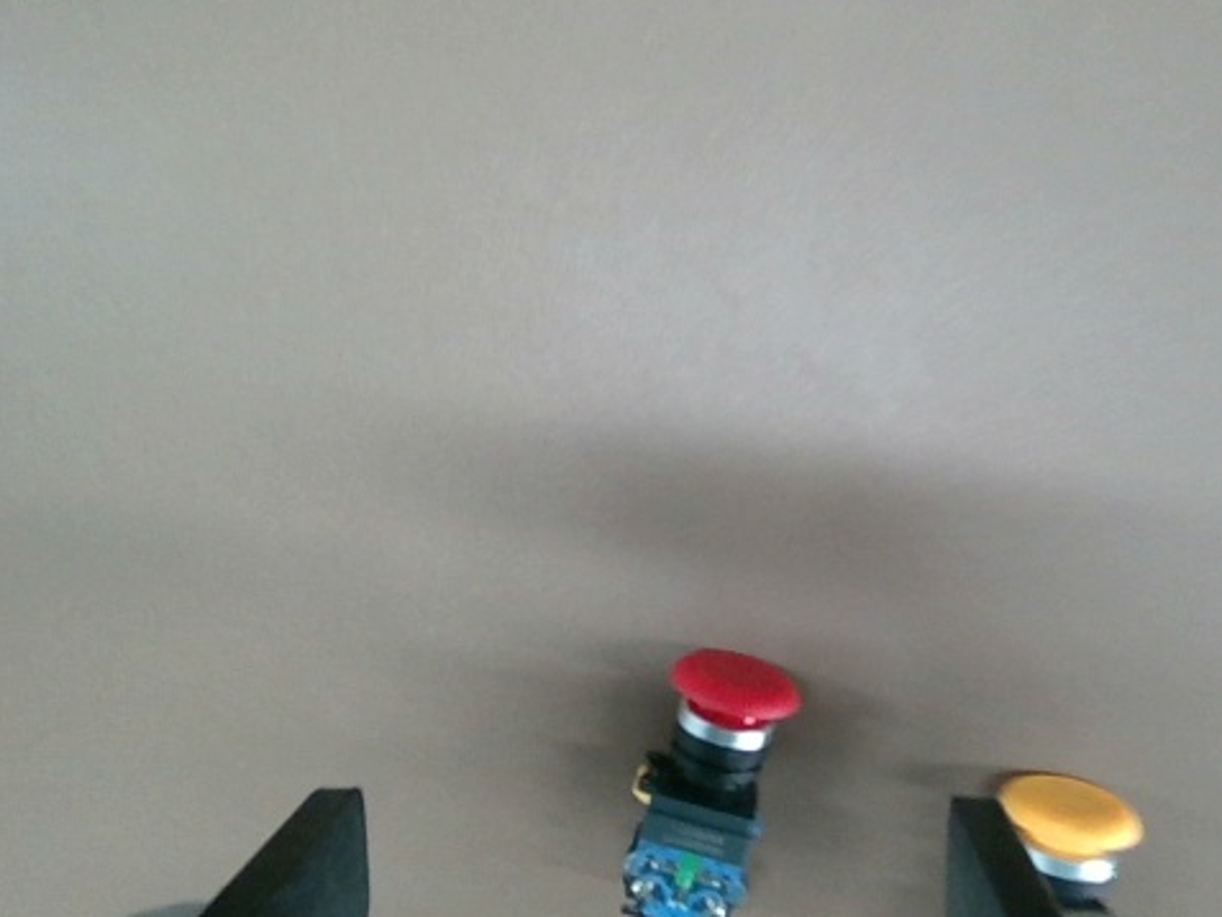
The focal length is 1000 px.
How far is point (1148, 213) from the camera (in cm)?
29.7
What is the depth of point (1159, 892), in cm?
31.5
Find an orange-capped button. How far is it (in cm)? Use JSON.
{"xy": [1074, 823], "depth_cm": 28.6}
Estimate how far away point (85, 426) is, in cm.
32.7
